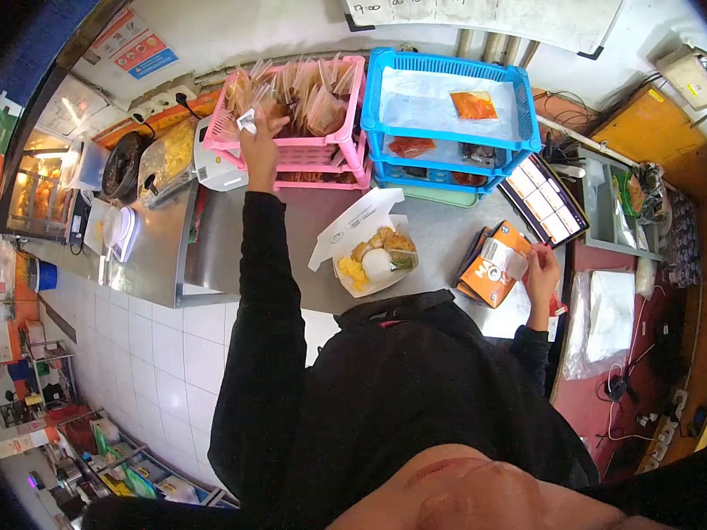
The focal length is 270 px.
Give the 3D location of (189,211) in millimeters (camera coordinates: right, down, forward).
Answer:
(-527, -174, 744)

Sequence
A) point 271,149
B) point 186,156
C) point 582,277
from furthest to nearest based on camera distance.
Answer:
point 186,156 → point 582,277 → point 271,149

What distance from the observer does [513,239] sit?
54.0 cm

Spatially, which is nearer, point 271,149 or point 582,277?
point 271,149

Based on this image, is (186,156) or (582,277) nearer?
(582,277)

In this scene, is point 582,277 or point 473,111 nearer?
point 473,111

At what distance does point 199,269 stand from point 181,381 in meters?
1.489

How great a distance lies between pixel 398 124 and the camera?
43.4 centimetres

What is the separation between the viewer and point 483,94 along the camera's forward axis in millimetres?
403

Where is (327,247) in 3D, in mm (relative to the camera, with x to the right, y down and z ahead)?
(-60, -41, 633)

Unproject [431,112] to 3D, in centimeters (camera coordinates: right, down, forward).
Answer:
(13.9, -28.2, 43.0)

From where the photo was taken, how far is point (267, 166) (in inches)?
15.46

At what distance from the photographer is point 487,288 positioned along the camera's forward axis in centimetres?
54.8

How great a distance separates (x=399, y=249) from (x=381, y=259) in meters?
0.051

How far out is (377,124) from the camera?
393mm

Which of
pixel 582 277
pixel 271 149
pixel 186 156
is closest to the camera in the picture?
pixel 271 149

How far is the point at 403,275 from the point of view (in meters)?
0.691

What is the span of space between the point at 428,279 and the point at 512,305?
259 mm

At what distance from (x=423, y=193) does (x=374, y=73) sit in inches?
14.22

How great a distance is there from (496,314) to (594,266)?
381 mm

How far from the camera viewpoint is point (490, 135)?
402 mm

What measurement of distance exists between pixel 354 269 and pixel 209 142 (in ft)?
1.539

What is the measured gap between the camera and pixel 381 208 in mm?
645
